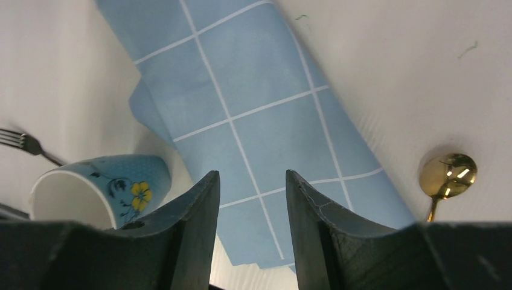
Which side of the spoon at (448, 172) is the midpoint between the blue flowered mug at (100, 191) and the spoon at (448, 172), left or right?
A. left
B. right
A
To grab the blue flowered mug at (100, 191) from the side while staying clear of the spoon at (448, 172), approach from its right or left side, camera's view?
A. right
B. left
B
